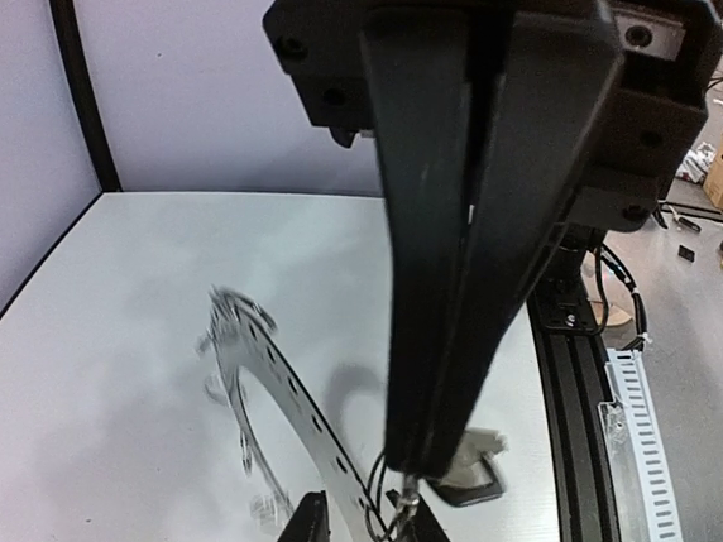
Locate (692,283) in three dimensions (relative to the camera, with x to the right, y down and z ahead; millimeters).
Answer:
(494, 16, 518)

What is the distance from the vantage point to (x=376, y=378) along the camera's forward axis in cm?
41.9

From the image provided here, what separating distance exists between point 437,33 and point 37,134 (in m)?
0.74

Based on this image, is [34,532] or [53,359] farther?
[53,359]

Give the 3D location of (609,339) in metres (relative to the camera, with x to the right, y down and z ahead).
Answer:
(0.294, 0.079, 0.451)

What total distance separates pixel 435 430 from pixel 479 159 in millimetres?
44

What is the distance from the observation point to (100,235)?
60.3 cm

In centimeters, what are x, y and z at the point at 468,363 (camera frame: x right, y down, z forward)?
(1.7, 1.4, 6.5)

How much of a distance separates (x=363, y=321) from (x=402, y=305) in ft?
1.34

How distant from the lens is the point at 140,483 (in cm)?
32.4

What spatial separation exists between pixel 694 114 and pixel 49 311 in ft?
2.11

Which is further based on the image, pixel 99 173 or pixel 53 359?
pixel 99 173

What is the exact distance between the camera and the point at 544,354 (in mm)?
440

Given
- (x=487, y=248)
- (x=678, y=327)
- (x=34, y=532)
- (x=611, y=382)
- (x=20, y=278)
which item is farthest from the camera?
(x=20, y=278)

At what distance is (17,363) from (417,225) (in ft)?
1.86

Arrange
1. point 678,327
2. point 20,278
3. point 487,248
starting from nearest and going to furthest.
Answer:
point 487,248, point 678,327, point 20,278

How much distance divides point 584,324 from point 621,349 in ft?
0.18

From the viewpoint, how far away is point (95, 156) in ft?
2.26

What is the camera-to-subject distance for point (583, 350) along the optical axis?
44.1cm

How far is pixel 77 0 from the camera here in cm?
52.4

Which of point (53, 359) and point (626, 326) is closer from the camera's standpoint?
point (53, 359)

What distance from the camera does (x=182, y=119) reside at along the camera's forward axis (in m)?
0.67

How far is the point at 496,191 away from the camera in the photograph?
62 mm
